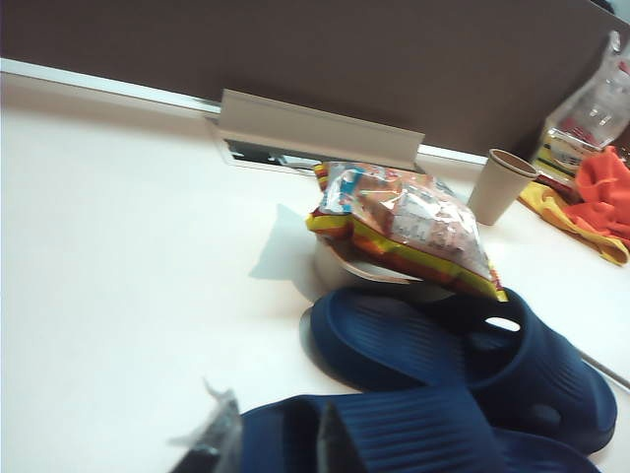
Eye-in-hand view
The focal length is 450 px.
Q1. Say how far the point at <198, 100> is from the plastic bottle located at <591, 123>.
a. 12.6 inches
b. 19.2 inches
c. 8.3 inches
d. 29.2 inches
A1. d.

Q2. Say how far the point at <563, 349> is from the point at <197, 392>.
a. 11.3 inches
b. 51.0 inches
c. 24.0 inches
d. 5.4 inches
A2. a.

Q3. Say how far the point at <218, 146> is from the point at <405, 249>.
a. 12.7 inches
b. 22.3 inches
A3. a.

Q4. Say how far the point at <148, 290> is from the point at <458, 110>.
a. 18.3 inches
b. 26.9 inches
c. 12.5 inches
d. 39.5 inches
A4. b.

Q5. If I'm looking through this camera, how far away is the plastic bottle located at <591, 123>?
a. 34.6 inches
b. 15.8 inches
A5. a.

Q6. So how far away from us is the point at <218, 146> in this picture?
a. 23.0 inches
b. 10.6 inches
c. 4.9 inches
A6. a.

